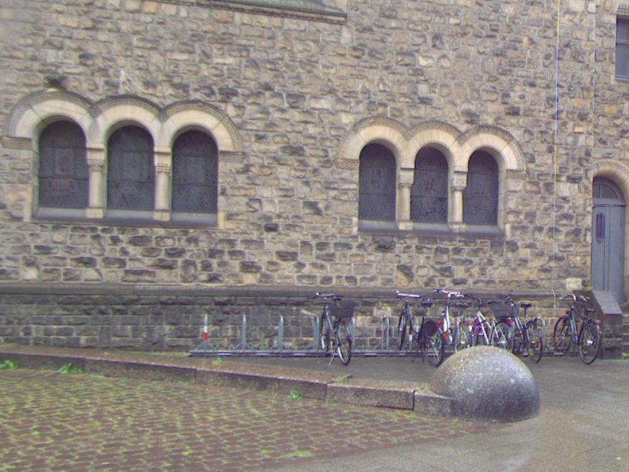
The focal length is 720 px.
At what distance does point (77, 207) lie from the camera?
12904mm

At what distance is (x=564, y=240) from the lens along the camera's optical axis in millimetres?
13526

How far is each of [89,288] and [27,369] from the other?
3015mm

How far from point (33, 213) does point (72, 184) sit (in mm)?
762

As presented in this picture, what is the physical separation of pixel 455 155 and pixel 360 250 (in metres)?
2.50

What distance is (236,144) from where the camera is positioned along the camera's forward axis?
1287 cm

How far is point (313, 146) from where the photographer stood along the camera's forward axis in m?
13.0

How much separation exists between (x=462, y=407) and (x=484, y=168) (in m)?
7.25

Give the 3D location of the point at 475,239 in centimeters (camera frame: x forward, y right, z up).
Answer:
(1331, 304, -5)

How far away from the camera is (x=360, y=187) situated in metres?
13.5

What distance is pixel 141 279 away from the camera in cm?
1256

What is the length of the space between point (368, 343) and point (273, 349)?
70.2 inches

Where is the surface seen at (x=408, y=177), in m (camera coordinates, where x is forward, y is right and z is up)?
(13.30, 1.75, 1.03)

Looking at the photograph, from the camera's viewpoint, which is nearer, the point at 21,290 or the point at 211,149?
the point at 21,290

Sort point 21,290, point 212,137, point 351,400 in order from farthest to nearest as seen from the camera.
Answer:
point 212,137 > point 21,290 > point 351,400

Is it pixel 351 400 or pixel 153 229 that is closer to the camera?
pixel 351 400

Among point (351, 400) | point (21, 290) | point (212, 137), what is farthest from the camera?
point (212, 137)

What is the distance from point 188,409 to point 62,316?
552 cm

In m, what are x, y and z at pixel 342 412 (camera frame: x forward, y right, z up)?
(7.70, 0.31, -1.82)

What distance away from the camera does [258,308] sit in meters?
12.7

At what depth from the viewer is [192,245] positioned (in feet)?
41.7

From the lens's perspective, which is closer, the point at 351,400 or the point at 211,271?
the point at 351,400

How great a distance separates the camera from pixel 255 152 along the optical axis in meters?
13.0
